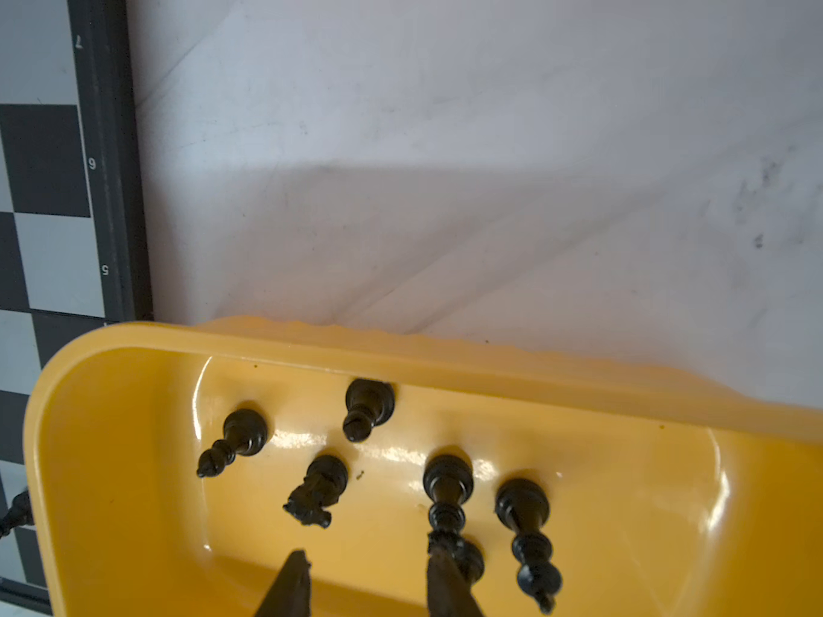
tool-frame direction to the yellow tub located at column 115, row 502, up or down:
Down
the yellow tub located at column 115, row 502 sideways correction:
Left by 0.09 meters
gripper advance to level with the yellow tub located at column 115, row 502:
0.05 meters
